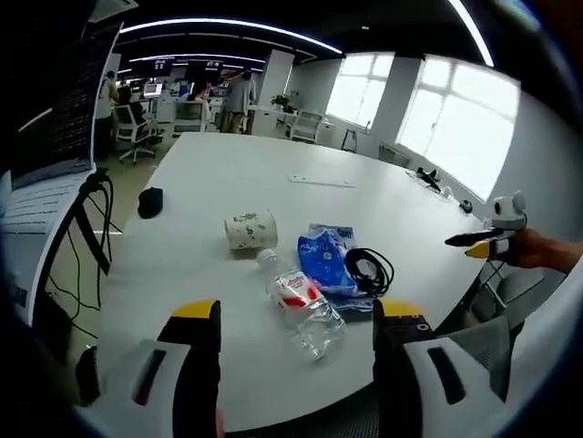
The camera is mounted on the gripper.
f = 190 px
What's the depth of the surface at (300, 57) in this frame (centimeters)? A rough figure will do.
466

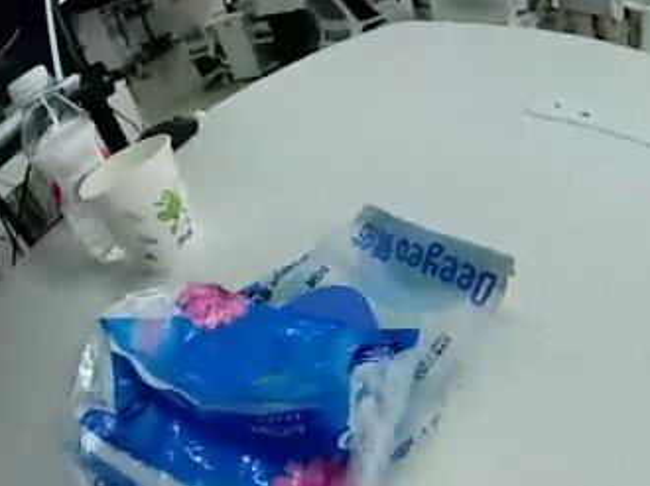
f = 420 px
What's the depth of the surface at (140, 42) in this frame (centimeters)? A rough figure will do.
410

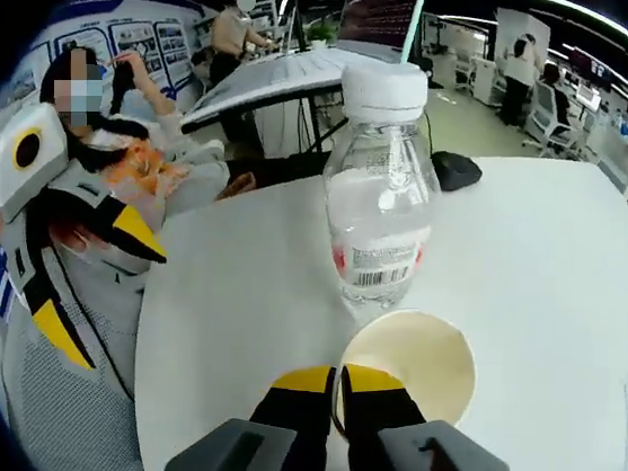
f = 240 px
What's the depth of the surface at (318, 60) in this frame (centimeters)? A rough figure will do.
26

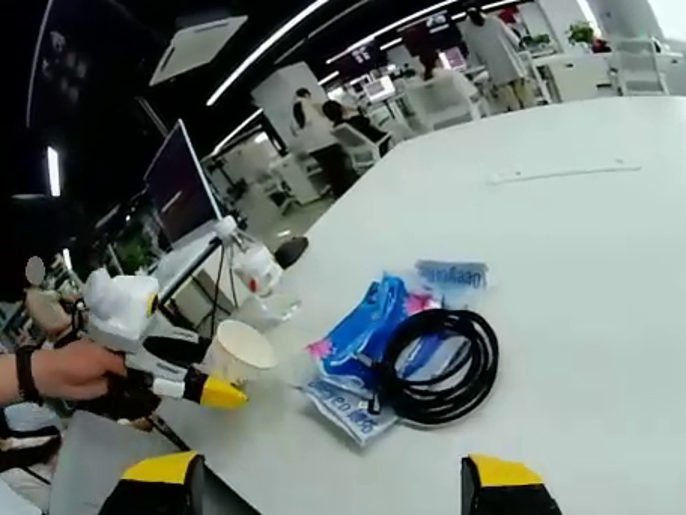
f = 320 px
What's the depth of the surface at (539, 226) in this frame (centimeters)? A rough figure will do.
35

